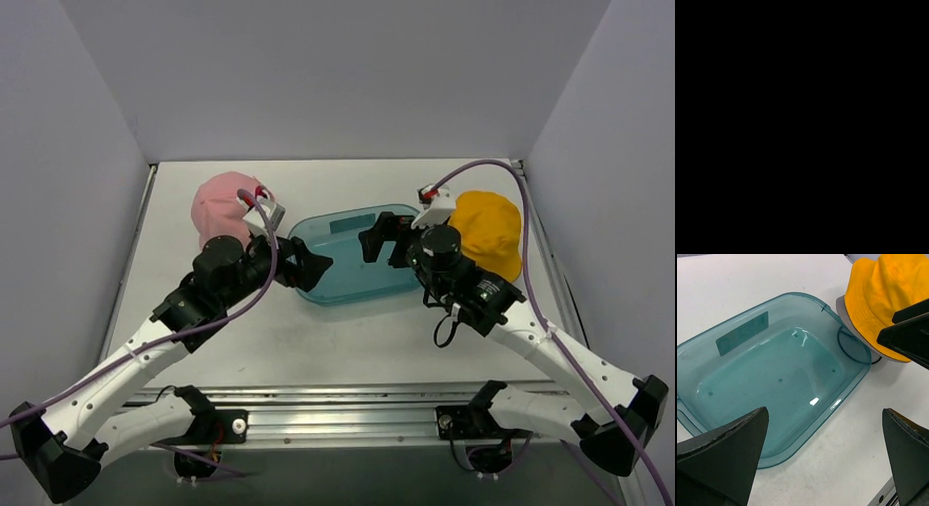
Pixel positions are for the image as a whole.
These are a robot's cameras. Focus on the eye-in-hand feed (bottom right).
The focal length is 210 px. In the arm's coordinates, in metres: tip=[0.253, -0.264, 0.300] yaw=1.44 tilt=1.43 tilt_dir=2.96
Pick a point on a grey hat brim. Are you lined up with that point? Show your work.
Grey hat brim: at (841, 308)
Going straight down, the gripper lands at: (780, 462)
Error right in the picture: about 0.079 m
Error up in the picture: about 0.318 m
Picture right, in the arm's axes = (cos(yaw), sin(yaw)) = (cos(1.44), sin(1.44)) = (0.130, 0.991)
Picture up, in the arm's axes = (-sin(yaw), cos(yaw)) = (-0.991, 0.130)
Move = error right * picture right + error up * picture up = 0.079 * (0.130, 0.991) + 0.318 * (-0.991, 0.130) = (-0.305, 0.120) m
Goal = tip + move = (0.253, -0.264) + (-0.305, 0.120) = (-0.052, -0.144) m
Length of the move = sqrt((-0.305)^2 + 0.120^2) = 0.328 m
Lined up (within 0.02 m)? 0.328 >= 0.02, so no
